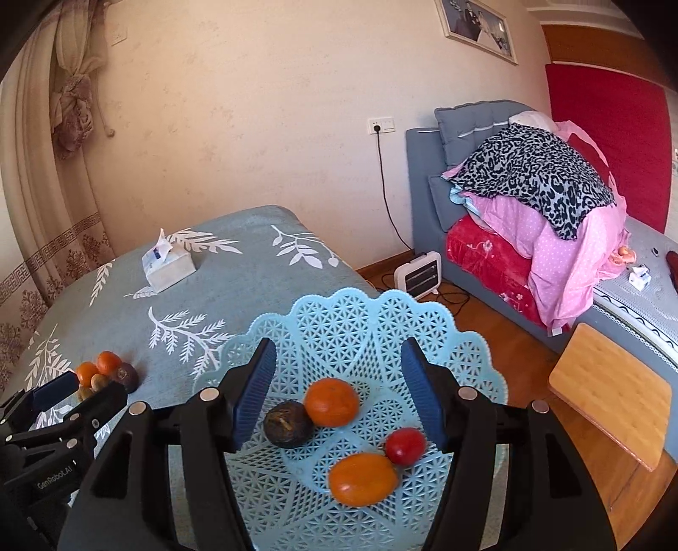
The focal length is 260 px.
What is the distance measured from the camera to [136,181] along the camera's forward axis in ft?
2.901

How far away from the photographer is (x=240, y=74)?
0.876 meters

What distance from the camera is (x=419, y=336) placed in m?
0.198

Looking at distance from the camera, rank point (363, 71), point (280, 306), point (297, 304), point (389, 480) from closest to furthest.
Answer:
point (389, 480)
point (297, 304)
point (280, 306)
point (363, 71)

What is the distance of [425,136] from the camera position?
4.236ft

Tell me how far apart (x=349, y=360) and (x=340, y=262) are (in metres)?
0.184

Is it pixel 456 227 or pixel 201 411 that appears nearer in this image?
pixel 201 411

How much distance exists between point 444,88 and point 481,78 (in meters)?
0.518

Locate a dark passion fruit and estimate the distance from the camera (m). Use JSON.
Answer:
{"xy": [288, 424], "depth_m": 0.162}

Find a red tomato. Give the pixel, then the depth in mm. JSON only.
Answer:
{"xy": [405, 446], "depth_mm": 135}

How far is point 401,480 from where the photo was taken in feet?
0.416

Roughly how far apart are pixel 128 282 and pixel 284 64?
117.1cm

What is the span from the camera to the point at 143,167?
0.875 meters

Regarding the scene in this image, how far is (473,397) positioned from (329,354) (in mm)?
169

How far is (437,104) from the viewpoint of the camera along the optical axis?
1.327 m

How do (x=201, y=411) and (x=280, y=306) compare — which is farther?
(x=280, y=306)

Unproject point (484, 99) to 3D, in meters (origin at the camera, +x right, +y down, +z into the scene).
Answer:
(1.178, -1.411, 1.448)

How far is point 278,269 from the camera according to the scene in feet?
1.286

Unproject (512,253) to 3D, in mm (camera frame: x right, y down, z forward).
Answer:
(811, -113, 996)

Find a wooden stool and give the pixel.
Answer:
(610,386)

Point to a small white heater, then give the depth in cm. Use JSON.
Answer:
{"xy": [420, 274], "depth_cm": 131.5}

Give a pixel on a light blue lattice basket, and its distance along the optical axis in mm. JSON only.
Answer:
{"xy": [352, 297], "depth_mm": 229}
